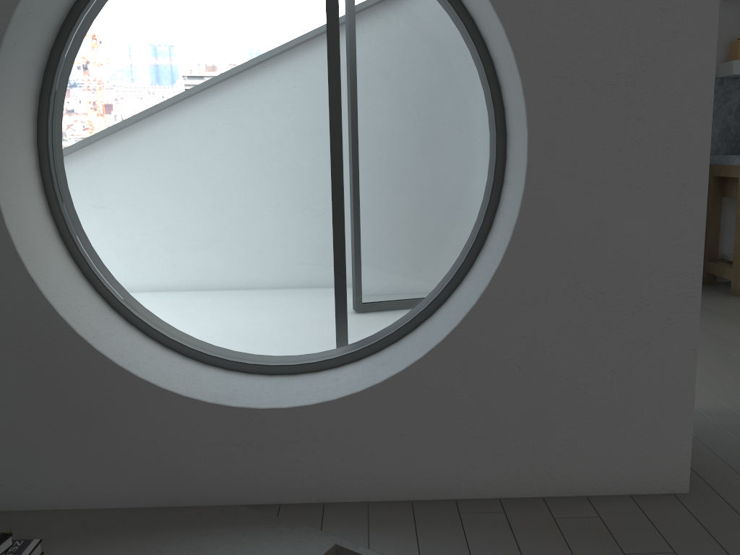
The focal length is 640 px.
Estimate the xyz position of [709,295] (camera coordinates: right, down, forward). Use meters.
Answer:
(2.37, 0.26, 4.47)

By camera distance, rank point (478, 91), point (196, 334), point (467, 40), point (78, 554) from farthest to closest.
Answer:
1. point (478, 91)
2. point (196, 334)
3. point (467, 40)
4. point (78, 554)

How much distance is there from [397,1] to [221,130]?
2904cm

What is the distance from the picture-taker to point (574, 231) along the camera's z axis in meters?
1.79

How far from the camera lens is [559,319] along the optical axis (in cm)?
183

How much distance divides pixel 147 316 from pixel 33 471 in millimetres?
17620

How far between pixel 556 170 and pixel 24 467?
176cm

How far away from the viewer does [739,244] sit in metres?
4.38

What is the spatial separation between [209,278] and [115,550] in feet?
67.6

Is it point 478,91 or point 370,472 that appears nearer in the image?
point 370,472

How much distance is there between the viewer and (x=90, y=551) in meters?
1.70

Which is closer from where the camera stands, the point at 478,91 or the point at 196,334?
the point at 196,334

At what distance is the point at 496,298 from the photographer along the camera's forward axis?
71.7 inches

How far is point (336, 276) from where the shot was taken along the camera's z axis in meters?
19.8

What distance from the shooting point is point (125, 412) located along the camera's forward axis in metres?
1.86

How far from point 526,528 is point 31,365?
1.47m

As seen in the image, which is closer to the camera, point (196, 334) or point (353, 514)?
point (353, 514)

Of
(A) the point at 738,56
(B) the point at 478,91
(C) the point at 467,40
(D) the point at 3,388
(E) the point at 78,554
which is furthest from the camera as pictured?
(B) the point at 478,91

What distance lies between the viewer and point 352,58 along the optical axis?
37.1 metres

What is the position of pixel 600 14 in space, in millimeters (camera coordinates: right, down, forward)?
(613, -647, 1702)

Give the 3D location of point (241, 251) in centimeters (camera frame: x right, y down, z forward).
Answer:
(-440, -22, 2195)

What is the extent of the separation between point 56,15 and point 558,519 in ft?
6.73

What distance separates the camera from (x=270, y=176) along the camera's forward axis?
72.0ft
